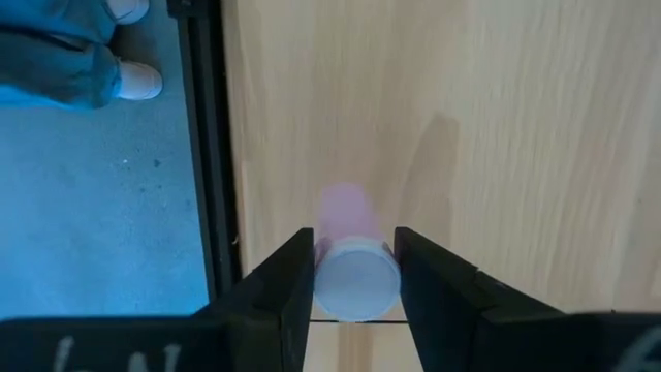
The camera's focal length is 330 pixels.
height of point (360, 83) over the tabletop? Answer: about 0 mm
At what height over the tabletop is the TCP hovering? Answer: about 65 mm
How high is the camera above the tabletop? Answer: about 164 mm
